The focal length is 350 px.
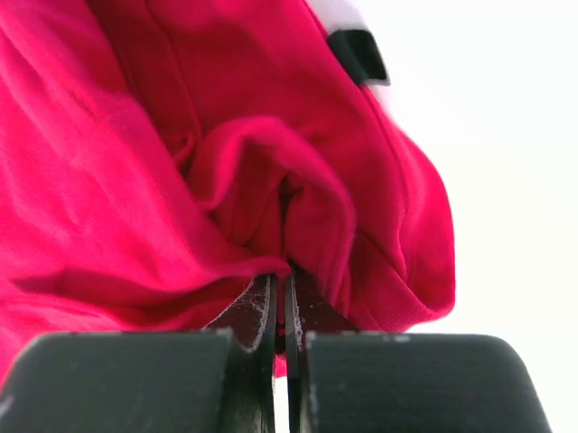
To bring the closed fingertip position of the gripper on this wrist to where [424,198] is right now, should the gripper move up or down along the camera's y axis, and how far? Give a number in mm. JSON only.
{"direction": "up", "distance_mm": 28}

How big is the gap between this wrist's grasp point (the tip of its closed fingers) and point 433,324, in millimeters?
72

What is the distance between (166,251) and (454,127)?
0.348 ft

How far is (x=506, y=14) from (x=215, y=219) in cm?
11.0

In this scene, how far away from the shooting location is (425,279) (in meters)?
0.136

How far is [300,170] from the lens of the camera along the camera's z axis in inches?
4.75

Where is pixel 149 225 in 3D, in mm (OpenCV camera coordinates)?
(-47, 3, 119)

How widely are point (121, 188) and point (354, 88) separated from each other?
0.084 meters

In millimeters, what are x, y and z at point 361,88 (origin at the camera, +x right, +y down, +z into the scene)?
(25, -43, 117)

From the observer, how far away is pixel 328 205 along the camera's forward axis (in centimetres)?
12.3

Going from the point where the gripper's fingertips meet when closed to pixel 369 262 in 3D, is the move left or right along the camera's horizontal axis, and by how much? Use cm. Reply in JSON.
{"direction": "right", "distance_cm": 3.3}

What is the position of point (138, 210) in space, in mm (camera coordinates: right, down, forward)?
(-50, -2, 118)

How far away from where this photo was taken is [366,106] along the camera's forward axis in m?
0.117

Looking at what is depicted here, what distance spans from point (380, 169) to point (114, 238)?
9.7cm

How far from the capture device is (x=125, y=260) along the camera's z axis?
127mm

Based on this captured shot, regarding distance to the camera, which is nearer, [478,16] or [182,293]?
[478,16]

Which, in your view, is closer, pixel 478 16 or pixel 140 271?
pixel 478 16

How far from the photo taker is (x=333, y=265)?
123 millimetres

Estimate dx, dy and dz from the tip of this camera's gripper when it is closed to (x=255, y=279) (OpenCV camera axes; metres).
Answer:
(-0.009, 0.000, -0.032)

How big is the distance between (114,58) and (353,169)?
89mm

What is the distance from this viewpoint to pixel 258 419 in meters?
0.061

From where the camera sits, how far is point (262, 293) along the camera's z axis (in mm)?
103

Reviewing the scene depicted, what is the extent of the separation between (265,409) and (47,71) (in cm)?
11.4

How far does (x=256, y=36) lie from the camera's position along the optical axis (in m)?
0.115
